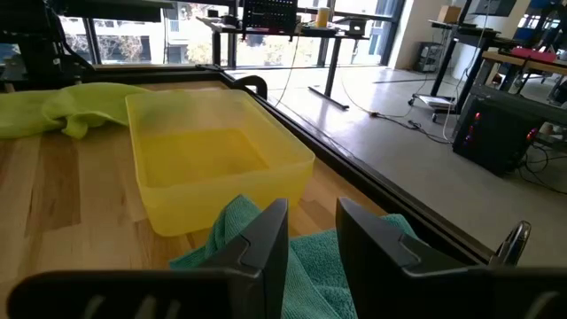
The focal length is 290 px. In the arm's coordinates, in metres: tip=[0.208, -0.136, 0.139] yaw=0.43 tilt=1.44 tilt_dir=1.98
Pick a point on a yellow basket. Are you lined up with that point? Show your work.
Yellow basket: pixel (217, 151)
Where the gripper would land, going straight down: below the picture
Offset right in the picture: about -0.097 m
Offset up in the picture: about 0.307 m
Picture right, in the arm's axes = (cos(yaw), sin(yaw)) = (cos(0.43), sin(0.43)) = (0.909, 0.417)
Picture up, in the arm's axes = (-sin(yaw), cos(yaw)) = (-0.417, 0.909)
Move = offset right * picture right + offset up * picture up = -0.097 * (0.909, 0.417) + 0.307 * (-0.417, 0.909) = (-0.216, 0.239) m
New position = tip + move = (0.208, -0.136) + (-0.216, 0.239) = (-0.008, 0.103) m
Distance to move = sqrt((-0.216)^2 + 0.239^2) = 0.322 m
Lined up (within 0.02 m)? 0.322 >= 0.02, so no
